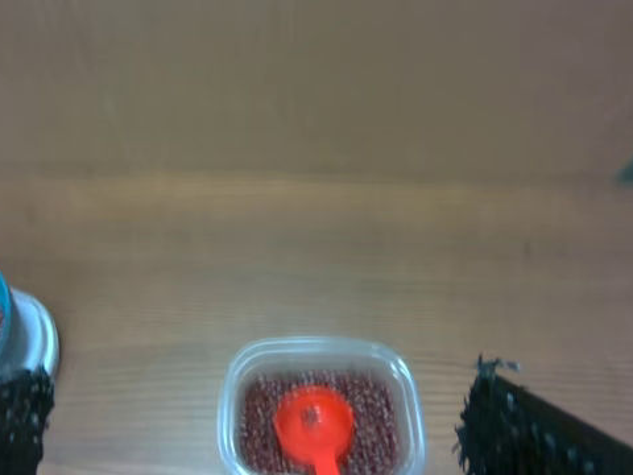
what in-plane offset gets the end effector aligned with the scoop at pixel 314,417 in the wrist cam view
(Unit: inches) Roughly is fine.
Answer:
right: 2in / down: 9in
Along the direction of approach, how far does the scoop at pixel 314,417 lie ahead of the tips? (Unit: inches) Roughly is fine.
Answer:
8in
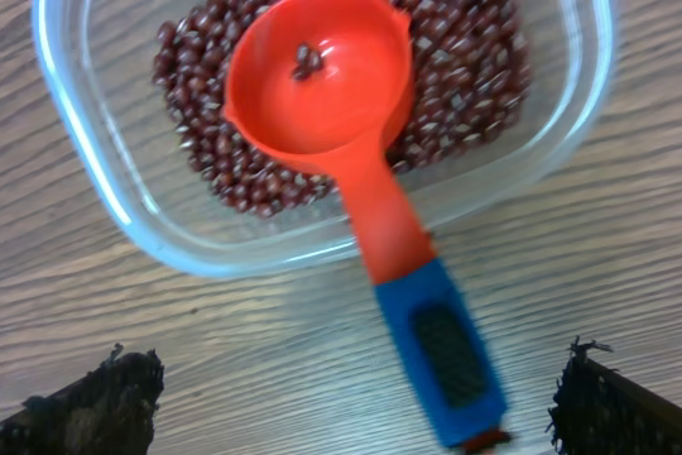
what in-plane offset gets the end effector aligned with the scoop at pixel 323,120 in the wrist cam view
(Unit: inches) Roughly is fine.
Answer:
left: 1in / up: 2in
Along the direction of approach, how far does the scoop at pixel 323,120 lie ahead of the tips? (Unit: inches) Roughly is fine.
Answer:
3in
